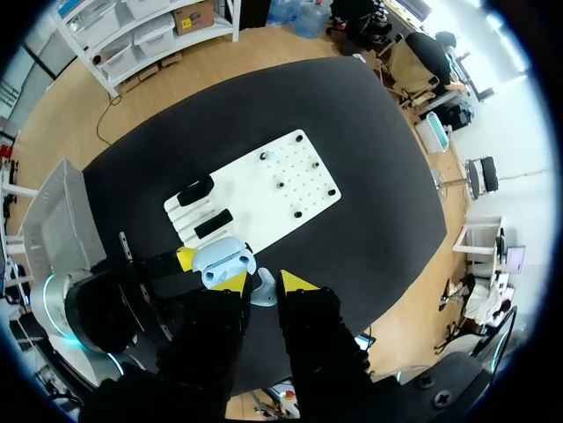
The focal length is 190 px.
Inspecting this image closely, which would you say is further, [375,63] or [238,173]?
[375,63]

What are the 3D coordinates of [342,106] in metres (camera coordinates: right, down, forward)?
(0.172, -0.238, 0.376)

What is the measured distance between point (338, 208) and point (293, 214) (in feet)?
0.317

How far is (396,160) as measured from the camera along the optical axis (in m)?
0.392

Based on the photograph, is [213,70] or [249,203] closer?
[249,203]

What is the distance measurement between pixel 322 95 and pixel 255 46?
1.401 metres

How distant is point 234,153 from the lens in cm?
32.9

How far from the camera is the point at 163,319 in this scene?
0.458ft

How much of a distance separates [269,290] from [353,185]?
329mm

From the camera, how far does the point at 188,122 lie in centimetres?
31.8

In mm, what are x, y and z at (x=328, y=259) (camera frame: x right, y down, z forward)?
(113, 105, 342)

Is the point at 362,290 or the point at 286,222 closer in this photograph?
the point at 286,222

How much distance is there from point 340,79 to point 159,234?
0.555 m

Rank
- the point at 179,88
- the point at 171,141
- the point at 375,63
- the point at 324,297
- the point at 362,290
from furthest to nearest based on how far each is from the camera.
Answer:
1. the point at 375,63
2. the point at 179,88
3. the point at 362,290
4. the point at 171,141
5. the point at 324,297

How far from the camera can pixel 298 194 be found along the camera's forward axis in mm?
334

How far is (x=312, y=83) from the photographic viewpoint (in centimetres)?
36.8

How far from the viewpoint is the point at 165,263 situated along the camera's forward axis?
0.144 metres

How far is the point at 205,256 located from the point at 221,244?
0.053ft

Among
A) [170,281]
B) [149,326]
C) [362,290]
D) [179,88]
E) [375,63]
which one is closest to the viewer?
[149,326]

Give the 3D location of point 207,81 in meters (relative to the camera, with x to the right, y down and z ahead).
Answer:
(-0.466, -0.914, 1.092)

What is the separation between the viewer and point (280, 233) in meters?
0.323

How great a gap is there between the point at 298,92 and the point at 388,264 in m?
0.451

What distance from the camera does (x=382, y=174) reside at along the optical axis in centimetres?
37.9
